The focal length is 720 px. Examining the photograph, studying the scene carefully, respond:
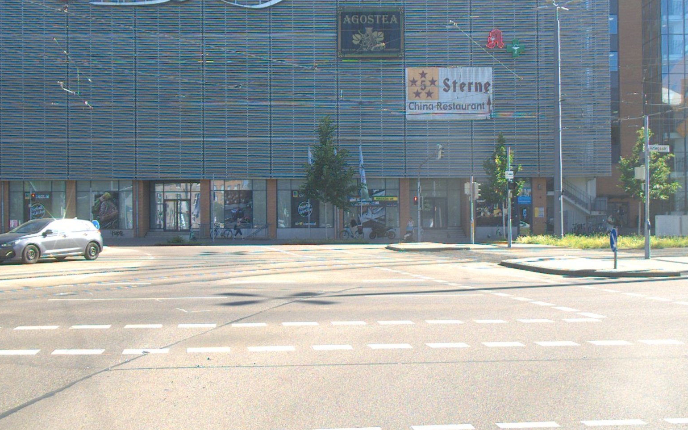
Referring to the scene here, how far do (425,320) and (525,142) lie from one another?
164 ft

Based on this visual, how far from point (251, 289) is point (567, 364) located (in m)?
8.14

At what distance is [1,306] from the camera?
11539 millimetres

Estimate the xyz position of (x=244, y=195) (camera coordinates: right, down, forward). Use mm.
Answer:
(-7999, -1479, 57938)

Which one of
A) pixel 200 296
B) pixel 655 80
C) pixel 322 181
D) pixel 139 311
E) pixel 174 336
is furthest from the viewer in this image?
pixel 655 80

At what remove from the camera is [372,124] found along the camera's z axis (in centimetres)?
5788

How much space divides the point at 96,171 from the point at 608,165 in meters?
43.7

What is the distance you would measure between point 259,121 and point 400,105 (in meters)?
11.3

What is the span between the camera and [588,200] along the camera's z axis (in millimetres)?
61591

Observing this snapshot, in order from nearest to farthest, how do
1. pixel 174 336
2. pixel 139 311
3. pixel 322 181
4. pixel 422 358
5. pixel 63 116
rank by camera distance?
pixel 422 358 < pixel 174 336 < pixel 139 311 < pixel 322 181 < pixel 63 116

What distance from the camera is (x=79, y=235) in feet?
82.5

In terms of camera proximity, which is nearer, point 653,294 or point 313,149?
point 653,294

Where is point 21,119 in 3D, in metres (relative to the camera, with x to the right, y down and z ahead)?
(-25.71, -7.25, 57.01)

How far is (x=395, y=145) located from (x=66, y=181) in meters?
26.5

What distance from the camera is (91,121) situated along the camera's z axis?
5708 cm

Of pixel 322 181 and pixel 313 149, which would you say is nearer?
pixel 322 181

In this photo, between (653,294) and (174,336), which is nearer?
(174,336)

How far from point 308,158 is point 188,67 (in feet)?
69.3

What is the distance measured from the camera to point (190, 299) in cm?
1246

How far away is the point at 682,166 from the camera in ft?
206

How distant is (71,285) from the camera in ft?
49.7

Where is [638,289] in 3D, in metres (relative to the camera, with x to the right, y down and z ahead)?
(5.93, 1.42, 14.61)

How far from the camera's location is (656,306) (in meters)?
12.0
